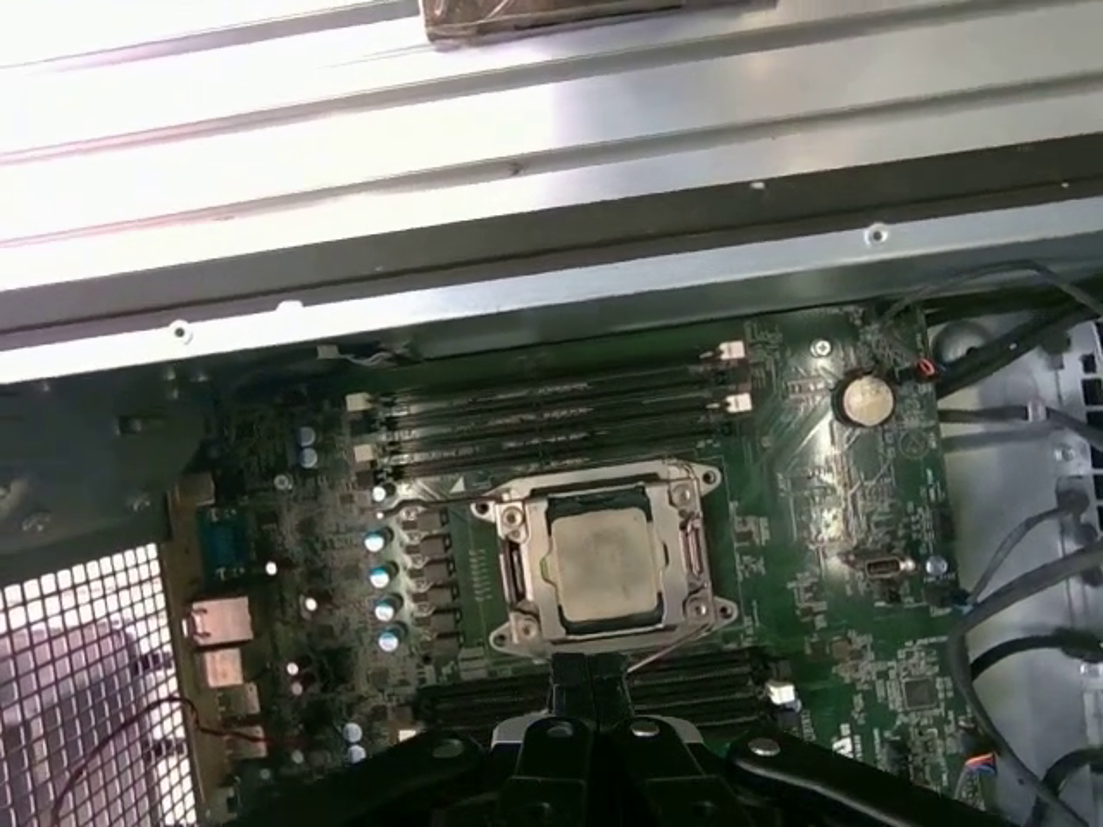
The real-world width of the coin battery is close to 0.024 m.
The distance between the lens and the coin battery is 0.272 m.
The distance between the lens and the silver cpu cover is 0.279 m.
